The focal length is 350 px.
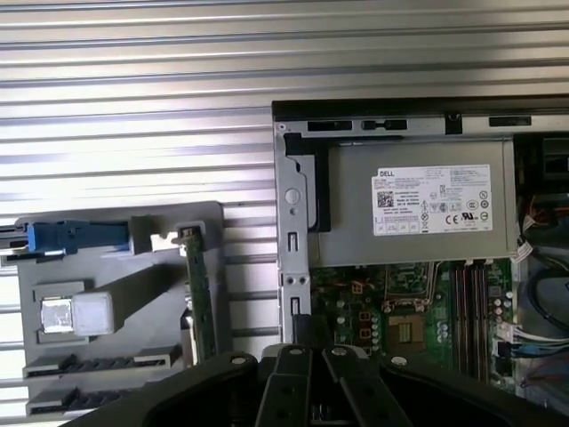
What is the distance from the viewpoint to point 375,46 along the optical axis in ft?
1.231

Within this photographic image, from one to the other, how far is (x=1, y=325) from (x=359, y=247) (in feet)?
1.289

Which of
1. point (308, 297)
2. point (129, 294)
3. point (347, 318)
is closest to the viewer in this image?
point (308, 297)

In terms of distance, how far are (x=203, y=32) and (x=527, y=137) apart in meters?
0.322

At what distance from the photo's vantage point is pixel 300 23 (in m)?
0.375

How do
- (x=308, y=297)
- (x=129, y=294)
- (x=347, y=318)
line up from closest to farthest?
(x=308, y=297), (x=129, y=294), (x=347, y=318)

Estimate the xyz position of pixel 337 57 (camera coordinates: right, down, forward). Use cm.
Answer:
(5.6, -17.1, 37.5)

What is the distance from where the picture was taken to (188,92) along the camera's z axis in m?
0.375

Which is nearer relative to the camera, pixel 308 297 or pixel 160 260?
pixel 308 297

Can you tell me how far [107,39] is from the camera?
373mm

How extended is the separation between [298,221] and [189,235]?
14.5cm

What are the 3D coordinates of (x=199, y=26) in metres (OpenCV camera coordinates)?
(-0.092, -0.205, 0.374)

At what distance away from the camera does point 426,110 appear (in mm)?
212

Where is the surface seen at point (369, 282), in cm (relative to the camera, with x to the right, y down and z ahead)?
(8.8, 6.8, 36.5)

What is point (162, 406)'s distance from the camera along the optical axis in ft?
0.273

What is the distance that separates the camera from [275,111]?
0.209m

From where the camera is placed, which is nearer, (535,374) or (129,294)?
(129,294)

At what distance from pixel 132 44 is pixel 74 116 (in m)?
0.098

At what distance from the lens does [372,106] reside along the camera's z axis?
21.2 cm

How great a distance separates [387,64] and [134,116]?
27.7 cm

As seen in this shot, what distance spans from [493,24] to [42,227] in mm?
461

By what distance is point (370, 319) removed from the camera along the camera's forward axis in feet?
1.201

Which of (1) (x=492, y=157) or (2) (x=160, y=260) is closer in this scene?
(1) (x=492, y=157)
